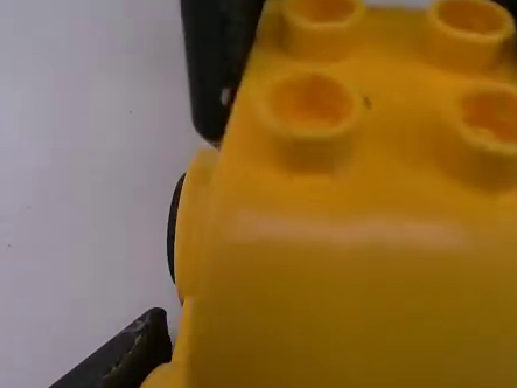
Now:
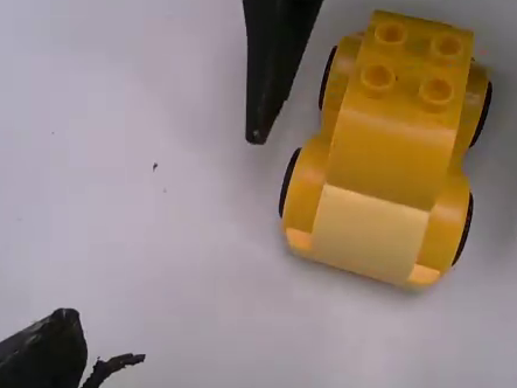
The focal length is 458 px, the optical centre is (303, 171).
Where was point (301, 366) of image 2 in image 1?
out of view
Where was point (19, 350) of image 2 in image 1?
on the gripper
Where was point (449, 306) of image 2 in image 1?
out of view
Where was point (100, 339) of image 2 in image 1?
out of view
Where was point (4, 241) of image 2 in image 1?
out of view
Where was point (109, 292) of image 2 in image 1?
out of view
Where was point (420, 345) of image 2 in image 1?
out of view
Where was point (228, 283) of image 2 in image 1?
out of view
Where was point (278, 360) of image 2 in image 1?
out of view
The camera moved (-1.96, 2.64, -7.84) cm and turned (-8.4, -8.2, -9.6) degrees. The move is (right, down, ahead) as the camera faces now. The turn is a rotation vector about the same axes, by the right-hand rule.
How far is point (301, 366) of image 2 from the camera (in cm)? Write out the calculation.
Same point in image 1: out of view, so can't triangulate
Depth by eye ≈ 14.9 cm
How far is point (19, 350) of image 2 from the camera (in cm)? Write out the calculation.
Same point in image 1: it moves with the camera, so can't triangulate
Depth by eye ≈ 7.4 cm
